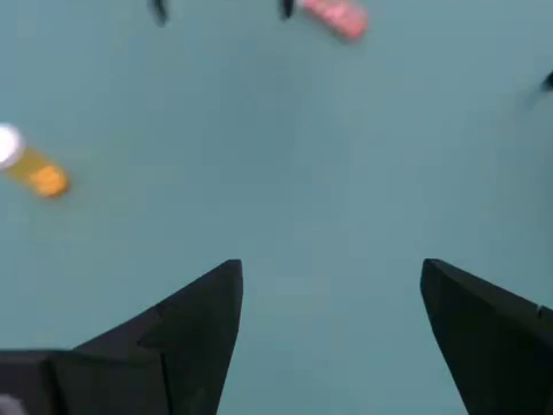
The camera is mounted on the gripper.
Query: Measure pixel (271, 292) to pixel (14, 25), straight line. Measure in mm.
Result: It's about 316 millimeters.
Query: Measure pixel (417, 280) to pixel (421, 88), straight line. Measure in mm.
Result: It's about 161 millimeters.
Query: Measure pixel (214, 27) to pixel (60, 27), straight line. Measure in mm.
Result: It's about 132 millimeters.
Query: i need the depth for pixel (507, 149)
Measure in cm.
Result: Around 28.7 centimeters.
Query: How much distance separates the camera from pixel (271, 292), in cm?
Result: Maybe 25.4 centimeters.
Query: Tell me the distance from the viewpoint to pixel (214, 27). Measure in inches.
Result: I'd say 12.9 inches.
